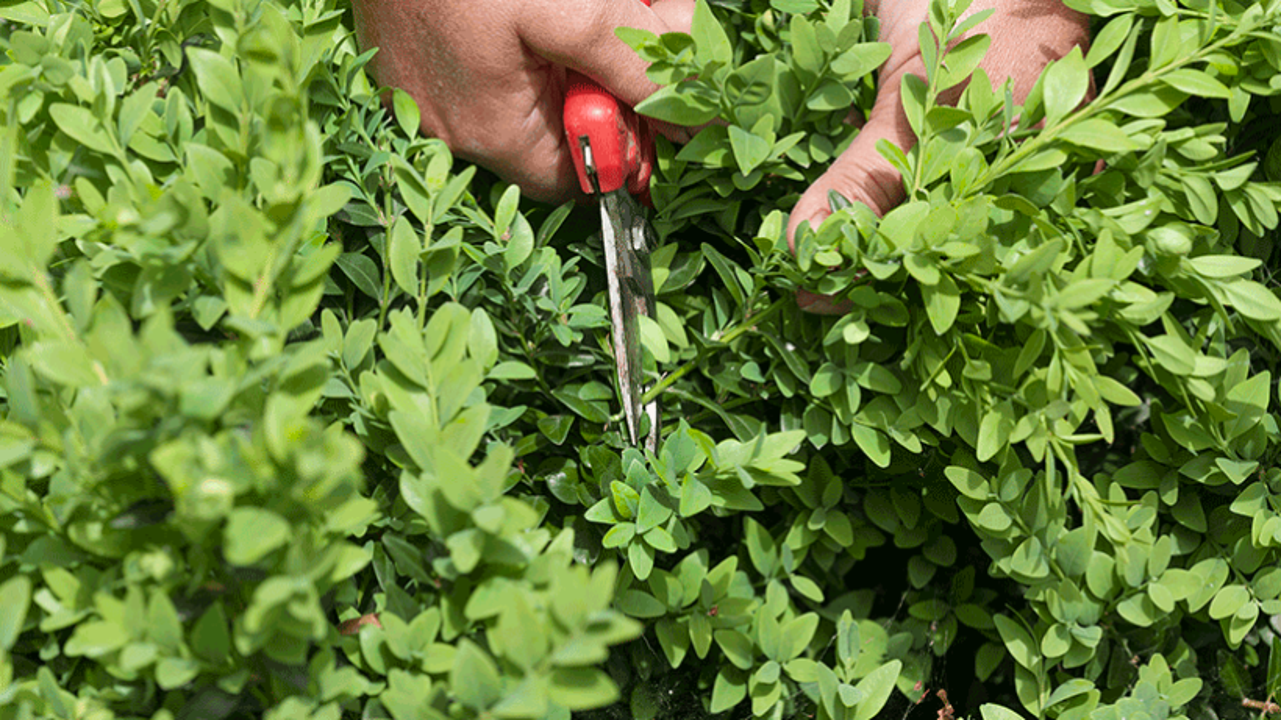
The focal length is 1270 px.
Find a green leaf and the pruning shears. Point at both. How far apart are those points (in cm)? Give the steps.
Green leaf: at (678, 106), depth ≈ 34.6 cm
Pruning shears: at (620, 225), depth ≈ 37.9 cm
Offset in the image plane ≈ 3.3 cm
Depth offset = 37.9 - 34.6 = 3.3 cm
Distance = √(offset in the image plane² + depth offset²) = √(3.3² + 3.3²) = 4.7 cm
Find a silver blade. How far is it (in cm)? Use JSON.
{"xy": [622, 319], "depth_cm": 36.6}
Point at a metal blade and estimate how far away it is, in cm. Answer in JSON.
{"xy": [625, 292], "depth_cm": 36.8}
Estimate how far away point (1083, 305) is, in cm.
30.6
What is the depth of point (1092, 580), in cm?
35.4
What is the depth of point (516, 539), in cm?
26.1
